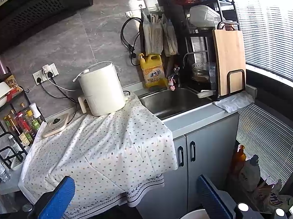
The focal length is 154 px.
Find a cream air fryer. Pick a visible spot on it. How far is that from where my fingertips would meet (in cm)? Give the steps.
Where the fingertips would meet: pixel (135, 174), depth ≈ 12.9 cm
Cream air fryer: pixel (103, 89), depth ≈ 75.0 cm
Ahead = object depth - fingertip depth = 75.0 - 12.9 = 62.1 cm
Right of the fingertips ≈ -15.7 cm
Down from the fingertips ≈ -25.7 cm
Straight-line distance = √(ahead² + right² + down²) = √(62.1² + (-15.7)² + (-25.7)²) = 69.0 cm
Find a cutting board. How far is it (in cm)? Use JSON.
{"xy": [229, 59], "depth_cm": 51.7}
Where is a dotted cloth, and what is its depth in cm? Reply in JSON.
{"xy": [105, 146], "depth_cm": 60.2}
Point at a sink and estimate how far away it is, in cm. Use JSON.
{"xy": [172, 102], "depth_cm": 96.2}
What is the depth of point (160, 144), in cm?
57.0
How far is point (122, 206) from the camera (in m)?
0.776
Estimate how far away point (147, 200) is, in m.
0.792
